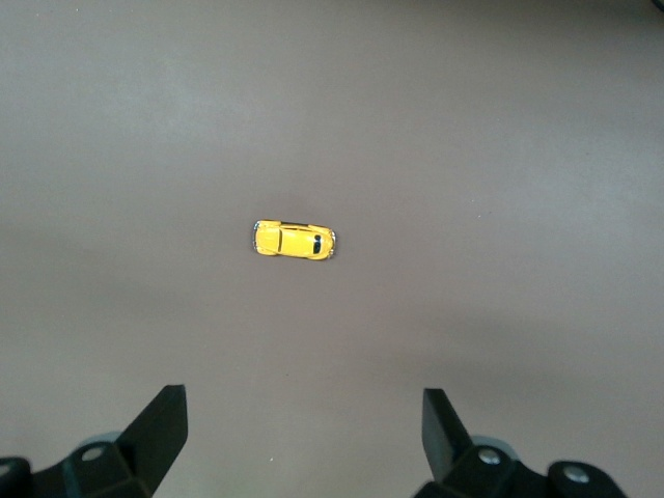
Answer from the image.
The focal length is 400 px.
Where in the image can you see the car?

(296, 239)

